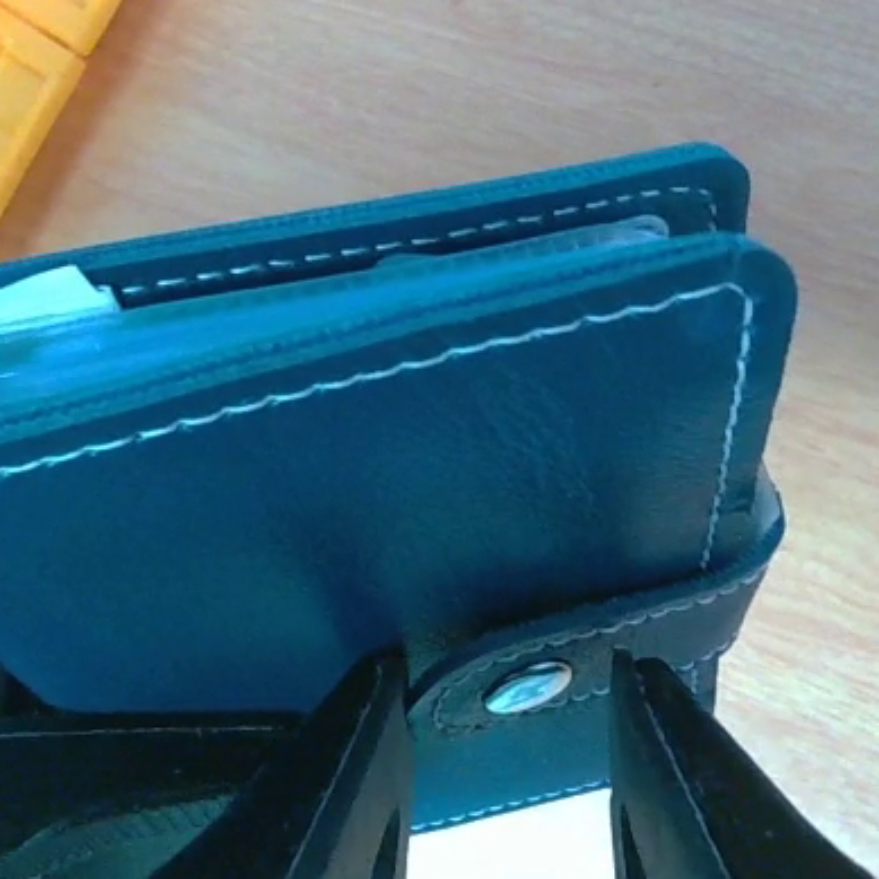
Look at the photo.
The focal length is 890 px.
Distance, please: fingertips to the clasp strap at (647, 636). Use cm. Answer in JSON.
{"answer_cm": 1.7}

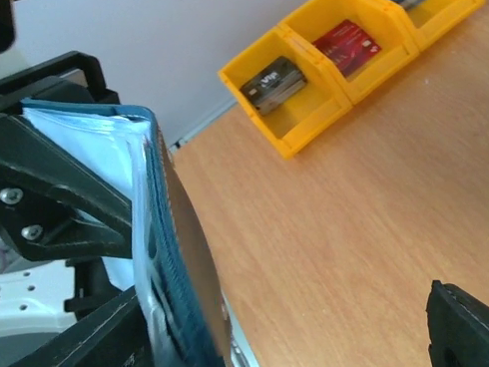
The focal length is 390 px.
Distance, please: fingertips to the holder at (165, 258). Use cm. Answer in JSON.
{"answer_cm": 3.4}

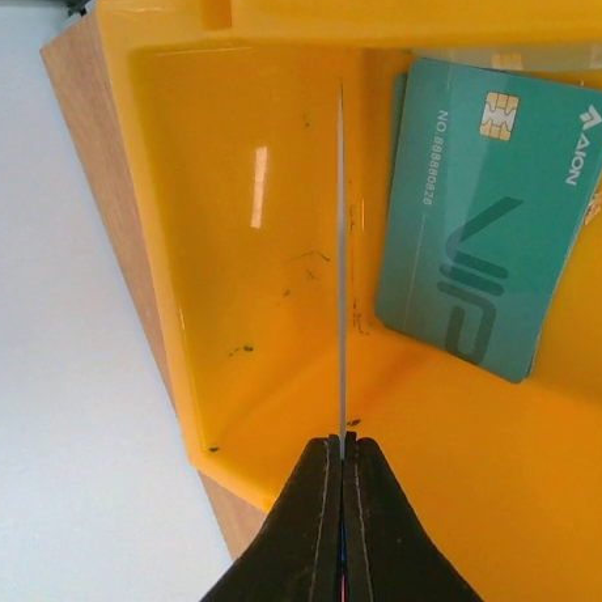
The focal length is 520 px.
Distance, please: fingertips to the thin credit card at (342, 262). Use cm. Answer in JSON.
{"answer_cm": 7.4}

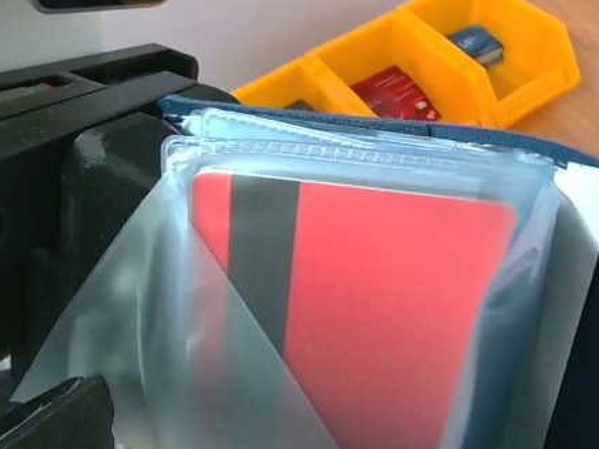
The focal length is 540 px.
Distance, please: fingertips to the red credit card at (373, 329). Use cm. Answer in JSON.
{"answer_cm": 1.5}

